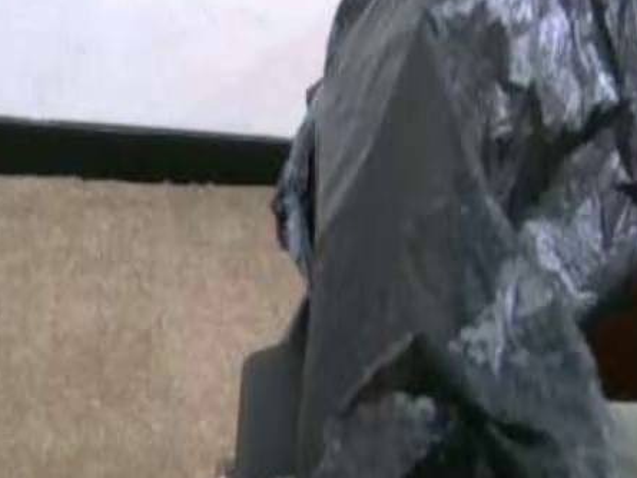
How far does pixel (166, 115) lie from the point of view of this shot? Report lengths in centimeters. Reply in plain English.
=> Pixel (166, 115) appears at a camera distance of 77.3 cm.
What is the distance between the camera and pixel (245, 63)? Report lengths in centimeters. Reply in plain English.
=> Looking through the camera, pixel (245, 63) is about 77.9 cm away.
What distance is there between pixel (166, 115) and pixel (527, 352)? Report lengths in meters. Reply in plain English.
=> The 3D distance between pixel (166, 115) and pixel (527, 352) comes to 0.724 m.
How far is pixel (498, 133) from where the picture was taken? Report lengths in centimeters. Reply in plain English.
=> Looking through the camera, pixel (498, 133) is about 10.8 cm away.
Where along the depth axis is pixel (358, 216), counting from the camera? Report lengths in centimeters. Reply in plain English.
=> Looking through the camera, pixel (358, 216) is about 10.0 cm away.
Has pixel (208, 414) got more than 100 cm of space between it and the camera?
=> No
